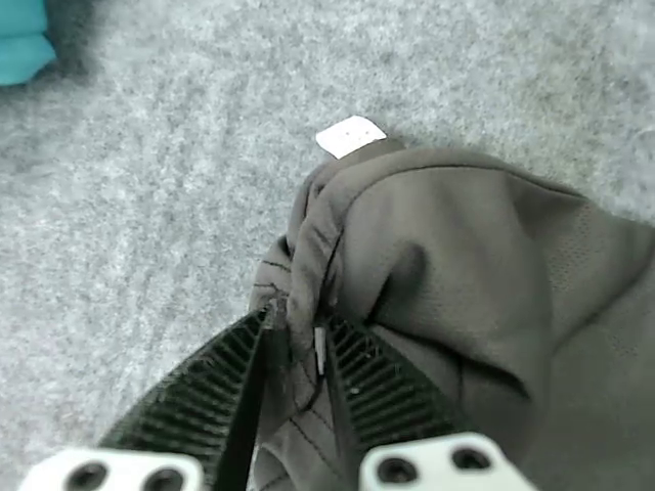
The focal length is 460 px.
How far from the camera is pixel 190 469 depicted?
7.1 centimetres

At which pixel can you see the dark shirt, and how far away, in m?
(491, 266), 0.122 m

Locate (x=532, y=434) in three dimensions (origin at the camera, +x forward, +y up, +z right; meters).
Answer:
(0.134, -0.056, 0.062)

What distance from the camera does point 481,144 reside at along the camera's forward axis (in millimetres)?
138

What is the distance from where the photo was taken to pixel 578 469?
13.8 cm

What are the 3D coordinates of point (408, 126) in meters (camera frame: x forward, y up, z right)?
(0.138, 0.034, 0.028)

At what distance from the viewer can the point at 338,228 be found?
12.7 centimetres

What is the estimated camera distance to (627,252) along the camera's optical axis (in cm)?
13.1

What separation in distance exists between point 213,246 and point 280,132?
0.130 feet

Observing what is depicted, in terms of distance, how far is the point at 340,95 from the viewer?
138 mm

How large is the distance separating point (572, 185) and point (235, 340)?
0.107 metres

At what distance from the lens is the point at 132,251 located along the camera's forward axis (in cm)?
14.1

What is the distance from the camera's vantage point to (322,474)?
13.1cm

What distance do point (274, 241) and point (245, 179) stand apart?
0.021 meters

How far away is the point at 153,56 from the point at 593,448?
0.568 ft

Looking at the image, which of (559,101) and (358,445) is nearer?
(358,445)
